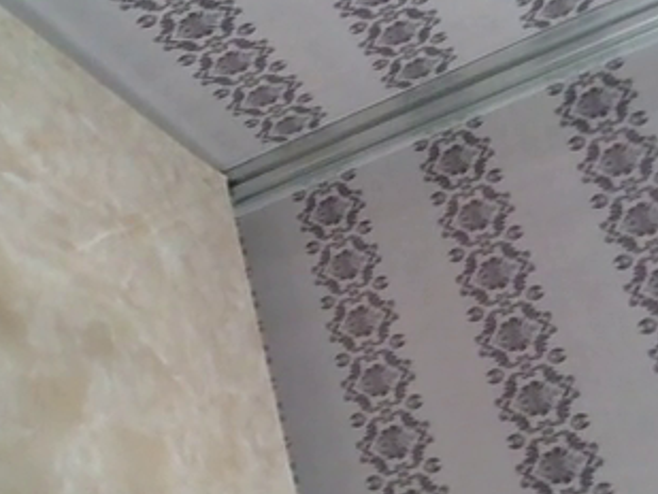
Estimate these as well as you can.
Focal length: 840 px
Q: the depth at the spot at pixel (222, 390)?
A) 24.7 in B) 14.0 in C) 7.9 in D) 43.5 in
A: A
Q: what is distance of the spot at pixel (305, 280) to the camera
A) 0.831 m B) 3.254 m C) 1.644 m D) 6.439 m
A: A
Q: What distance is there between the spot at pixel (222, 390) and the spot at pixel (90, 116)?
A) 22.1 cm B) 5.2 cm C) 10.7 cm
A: A
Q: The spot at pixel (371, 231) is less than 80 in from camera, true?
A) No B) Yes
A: B
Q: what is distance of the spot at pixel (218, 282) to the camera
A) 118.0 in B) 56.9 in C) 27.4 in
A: C
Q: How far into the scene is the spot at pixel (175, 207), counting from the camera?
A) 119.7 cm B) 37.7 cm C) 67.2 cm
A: C
